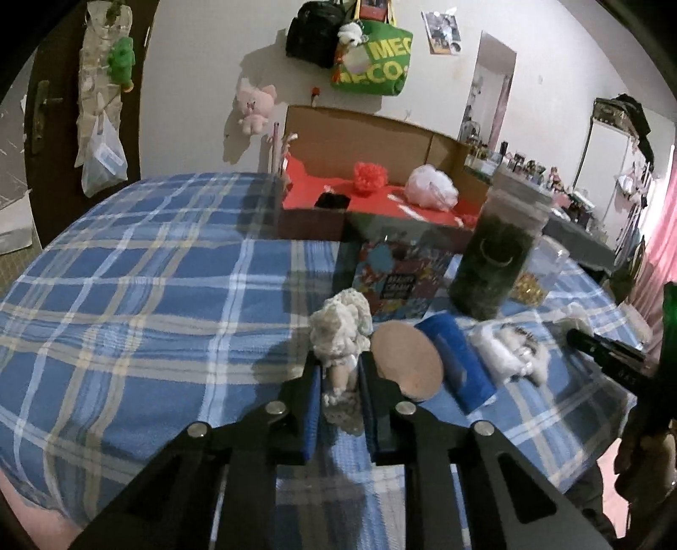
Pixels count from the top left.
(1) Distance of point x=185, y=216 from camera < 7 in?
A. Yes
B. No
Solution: B
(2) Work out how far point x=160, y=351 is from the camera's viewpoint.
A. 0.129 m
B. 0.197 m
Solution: A
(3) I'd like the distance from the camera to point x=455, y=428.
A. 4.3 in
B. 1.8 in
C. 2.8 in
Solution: C
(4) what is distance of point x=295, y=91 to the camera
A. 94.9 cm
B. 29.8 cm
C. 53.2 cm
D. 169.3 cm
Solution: A
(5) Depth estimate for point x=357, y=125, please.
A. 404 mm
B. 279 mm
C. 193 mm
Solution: A
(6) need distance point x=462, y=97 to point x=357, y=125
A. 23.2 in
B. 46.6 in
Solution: B
